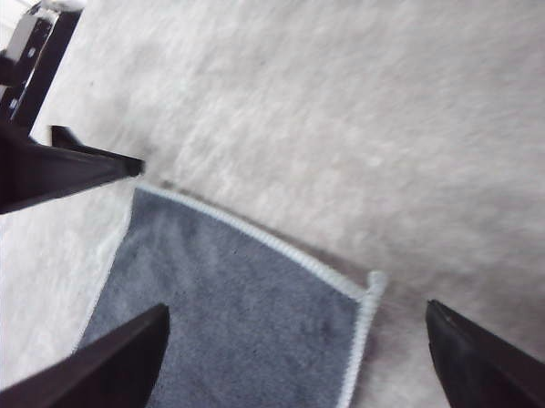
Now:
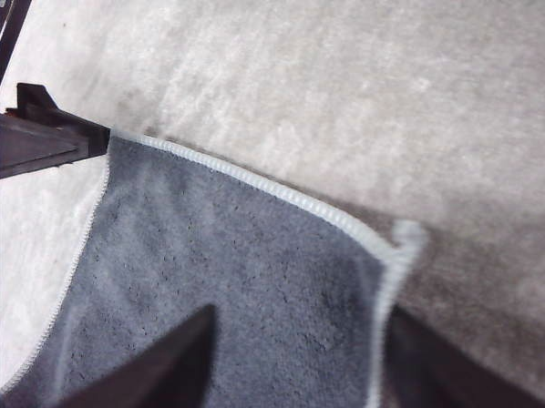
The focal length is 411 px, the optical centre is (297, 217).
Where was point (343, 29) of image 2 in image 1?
[321, 113]
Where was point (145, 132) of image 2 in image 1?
[162, 185]
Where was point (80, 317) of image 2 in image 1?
hidden
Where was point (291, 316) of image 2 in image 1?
[276, 341]
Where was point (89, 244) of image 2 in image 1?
[111, 279]
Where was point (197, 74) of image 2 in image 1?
[206, 138]
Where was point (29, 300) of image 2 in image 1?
[53, 329]
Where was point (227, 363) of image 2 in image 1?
[225, 381]
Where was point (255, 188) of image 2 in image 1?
[250, 236]
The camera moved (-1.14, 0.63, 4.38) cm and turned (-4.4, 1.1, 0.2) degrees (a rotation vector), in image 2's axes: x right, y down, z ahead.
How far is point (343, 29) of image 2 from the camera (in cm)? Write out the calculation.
In image 1: (321, 113)
Lens distortion: small
Without the rotation = (321, 113) rotated by (4.4, -1.1, -0.2) degrees = (313, 79)
Disparity in y = 79 - 29 = 50 px
Pixels from centre = 79 - 217 = -138 px
Depth = (focal length · move down - pixels from centre · move ahead) / disparity = (411 · 0.63 - (-138) · 4.38) / 50 = (258.93 - (-604.44)) / 50 = 863.37 / 50 = 17.3 cm
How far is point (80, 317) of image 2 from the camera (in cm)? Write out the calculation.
In image 1: hidden, so can't triangulate
Depth ≈ 27.2 cm
